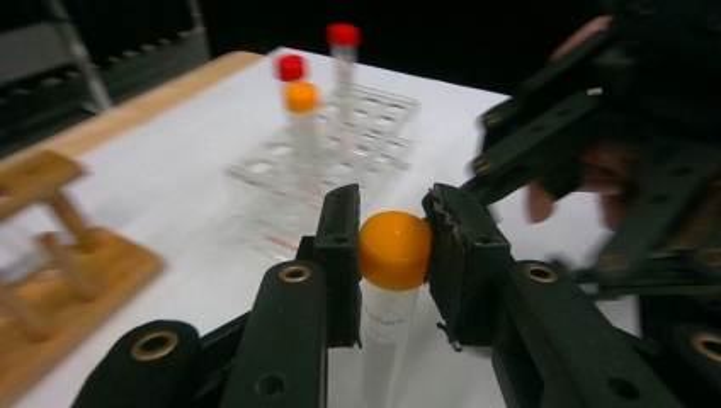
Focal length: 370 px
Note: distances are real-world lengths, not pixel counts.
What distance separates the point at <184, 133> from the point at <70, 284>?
I'd say 22.9cm.

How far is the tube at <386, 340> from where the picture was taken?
The tube at <386, 340> sits about 11.2cm away.

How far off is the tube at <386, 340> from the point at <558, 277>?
About 5.9cm apart.

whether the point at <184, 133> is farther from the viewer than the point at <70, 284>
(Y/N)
Y

